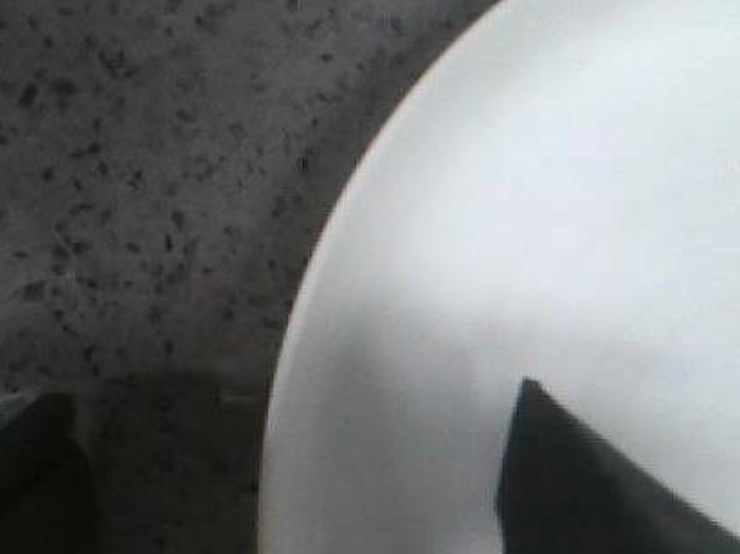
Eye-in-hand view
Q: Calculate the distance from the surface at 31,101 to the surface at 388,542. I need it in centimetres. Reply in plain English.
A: The actual distance between the surface at 31,101 and the surface at 388,542 is close to 8.8 centimetres.
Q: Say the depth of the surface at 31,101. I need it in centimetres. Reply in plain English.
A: The camera is separated from the surface at 31,101 by 12.9 centimetres.
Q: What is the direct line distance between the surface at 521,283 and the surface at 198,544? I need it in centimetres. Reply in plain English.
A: distance from the surface at 521,283 to the surface at 198,544 is roughly 6.6 centimetres
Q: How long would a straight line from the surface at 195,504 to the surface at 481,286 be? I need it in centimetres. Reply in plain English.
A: The distance from the surface at 195,504 to the surface at 481,286 is 5.7 centimetres.
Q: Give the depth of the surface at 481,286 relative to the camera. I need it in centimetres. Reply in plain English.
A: From the viewpoint of this photo, the surface at 481,286 is 14.5 centimetres away.
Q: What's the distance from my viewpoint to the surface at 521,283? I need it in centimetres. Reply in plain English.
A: By my estimate, the surface at 521,283 is 14.8 centimetres from the camera.
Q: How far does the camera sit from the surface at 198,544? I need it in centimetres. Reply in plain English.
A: From the viewpoint of this photo, the surface at 198,544 is 13.4 centimetres away.
